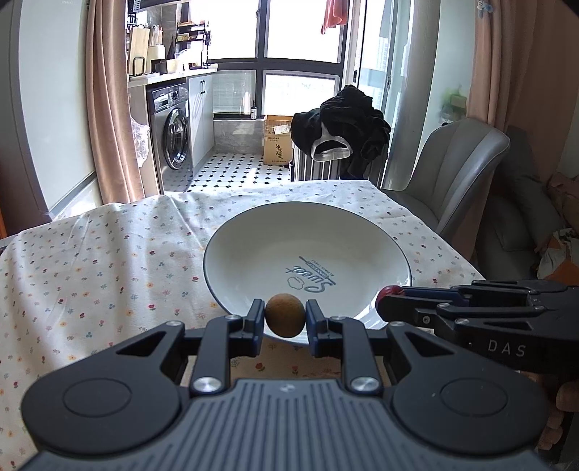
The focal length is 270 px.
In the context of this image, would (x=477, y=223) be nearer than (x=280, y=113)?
Yes

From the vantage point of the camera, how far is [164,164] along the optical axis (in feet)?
5.000

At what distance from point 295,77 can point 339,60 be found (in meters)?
0.469

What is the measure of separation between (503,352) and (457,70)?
52.67 inches

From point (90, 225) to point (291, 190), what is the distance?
0.343 meters

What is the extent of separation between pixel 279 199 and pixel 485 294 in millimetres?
336

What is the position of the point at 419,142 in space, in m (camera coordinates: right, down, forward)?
(0.620, -0.462, 1.088)

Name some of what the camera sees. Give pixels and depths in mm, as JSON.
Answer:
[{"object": "table", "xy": [91, 261], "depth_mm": 277}, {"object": "white plate", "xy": [253, 246], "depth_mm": 301}, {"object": "tablecloth", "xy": [109, 275], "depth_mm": 263}, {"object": "brown fruit", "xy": [285, 316], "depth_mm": 134}]

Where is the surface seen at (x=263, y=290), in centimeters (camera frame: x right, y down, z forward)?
(-2.2, 4.8, 26.4)

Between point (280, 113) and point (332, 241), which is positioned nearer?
point (332, 241)

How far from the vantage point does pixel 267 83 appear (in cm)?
235.7

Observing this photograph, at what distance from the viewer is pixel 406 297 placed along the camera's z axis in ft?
0.516

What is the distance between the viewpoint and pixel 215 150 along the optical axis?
8.657 feet

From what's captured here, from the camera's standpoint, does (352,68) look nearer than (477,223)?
No

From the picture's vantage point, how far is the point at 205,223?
0.361m

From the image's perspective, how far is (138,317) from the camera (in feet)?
0.729

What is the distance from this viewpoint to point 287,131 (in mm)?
2255

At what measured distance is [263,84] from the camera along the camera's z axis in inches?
91.91
